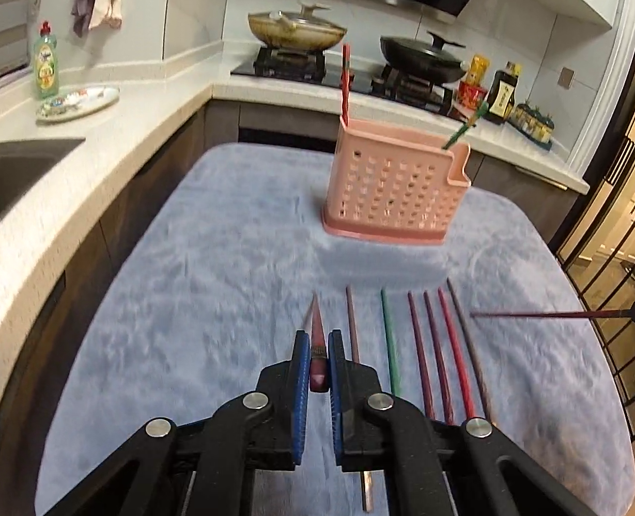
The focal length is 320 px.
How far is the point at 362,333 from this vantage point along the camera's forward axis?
319mm

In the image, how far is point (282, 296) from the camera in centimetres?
33.6

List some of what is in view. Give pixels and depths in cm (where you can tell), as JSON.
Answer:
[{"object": "soap bottle", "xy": [46, 60]}, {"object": "plate", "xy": [77, 102], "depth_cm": 49.0}, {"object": "dark red chopstick", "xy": [317, 349]}, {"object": "pink basket", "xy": [392, 189], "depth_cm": 38.1}, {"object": "blue cloth", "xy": [214, 282], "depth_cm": 33.3}]

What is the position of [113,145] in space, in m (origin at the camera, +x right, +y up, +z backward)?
(-0.305, 0.168, -0.382)

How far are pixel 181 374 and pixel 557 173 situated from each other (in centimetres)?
117.9

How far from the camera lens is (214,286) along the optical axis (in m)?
0.329

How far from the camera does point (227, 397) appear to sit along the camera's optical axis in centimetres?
24.5

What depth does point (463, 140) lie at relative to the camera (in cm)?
78.7

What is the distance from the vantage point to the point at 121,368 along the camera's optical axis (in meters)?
0.238

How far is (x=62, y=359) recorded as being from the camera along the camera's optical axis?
0.275 metres

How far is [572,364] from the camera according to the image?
1.030 feet

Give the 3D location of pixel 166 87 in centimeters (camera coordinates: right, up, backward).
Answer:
(-36.3, 40.9, -62.0)

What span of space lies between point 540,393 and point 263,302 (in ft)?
1.117

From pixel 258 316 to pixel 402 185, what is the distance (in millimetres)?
230

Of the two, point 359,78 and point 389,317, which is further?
point 359,78

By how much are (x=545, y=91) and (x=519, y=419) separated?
1.509 m

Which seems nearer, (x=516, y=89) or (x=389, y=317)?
(x=389, y=317)
